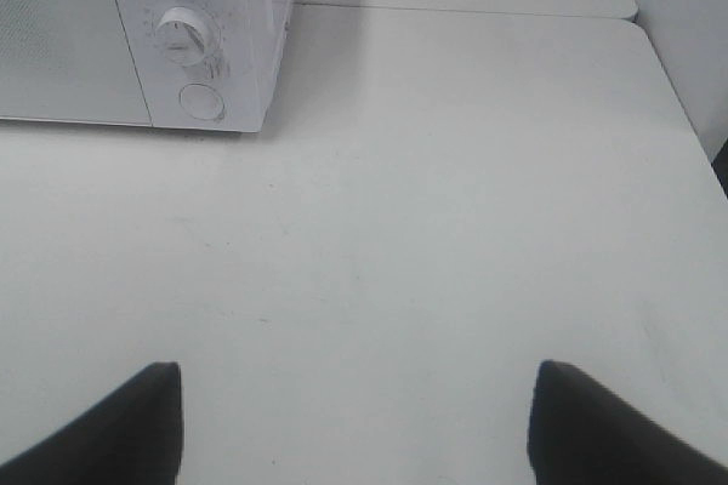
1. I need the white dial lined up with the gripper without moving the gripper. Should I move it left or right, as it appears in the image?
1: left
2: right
2
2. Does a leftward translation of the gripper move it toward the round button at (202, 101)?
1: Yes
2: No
1
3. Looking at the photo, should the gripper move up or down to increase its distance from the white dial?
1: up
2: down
2
